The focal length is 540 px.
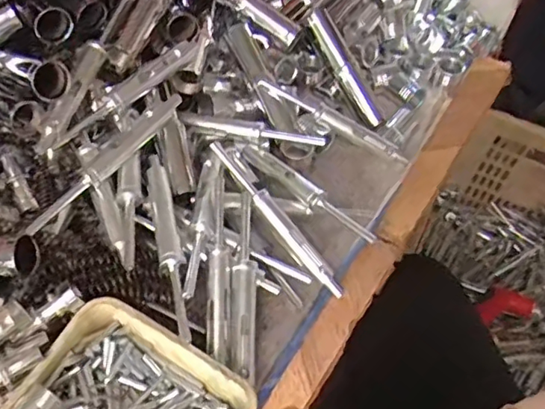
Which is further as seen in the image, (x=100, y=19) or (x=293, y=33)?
(x=293, y=33)

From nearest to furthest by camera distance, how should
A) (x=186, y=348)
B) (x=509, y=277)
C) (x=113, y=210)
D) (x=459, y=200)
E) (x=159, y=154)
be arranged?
(x=186, y=348) → (x=113, y=210) → (x=159, y=154) → (x=509, y=277) → (x=459, y=200)

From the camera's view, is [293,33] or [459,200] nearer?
[293,33]

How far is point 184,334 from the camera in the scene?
359 mm

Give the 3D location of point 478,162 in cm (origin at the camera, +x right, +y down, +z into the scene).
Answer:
(40.8, -8.4, 107.5)

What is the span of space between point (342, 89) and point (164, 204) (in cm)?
22.7

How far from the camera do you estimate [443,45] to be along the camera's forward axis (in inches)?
22.72

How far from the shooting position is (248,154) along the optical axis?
0.483 metres

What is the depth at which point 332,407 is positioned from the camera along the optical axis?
2.461ft

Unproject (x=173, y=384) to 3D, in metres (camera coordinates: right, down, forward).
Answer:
(-0.067, 0.122, 0.367)

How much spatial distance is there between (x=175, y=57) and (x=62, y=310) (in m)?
0.228

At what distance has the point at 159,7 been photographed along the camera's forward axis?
46.7 centimetres

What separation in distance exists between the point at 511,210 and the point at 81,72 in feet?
3.064

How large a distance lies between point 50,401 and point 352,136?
33.0 centimetres

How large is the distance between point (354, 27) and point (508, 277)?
624mm

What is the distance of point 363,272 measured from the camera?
44.4cm

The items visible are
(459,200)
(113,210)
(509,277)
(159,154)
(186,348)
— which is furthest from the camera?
(459,200)

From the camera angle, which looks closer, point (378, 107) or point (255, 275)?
point (255, 275)

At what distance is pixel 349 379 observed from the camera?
2.412ft

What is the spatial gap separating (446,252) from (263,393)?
2.358 feet

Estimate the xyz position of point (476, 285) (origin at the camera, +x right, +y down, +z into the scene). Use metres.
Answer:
(0.355, 0.141, 0.942)

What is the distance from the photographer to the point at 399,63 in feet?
1.876

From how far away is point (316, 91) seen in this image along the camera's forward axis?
1.799 feet
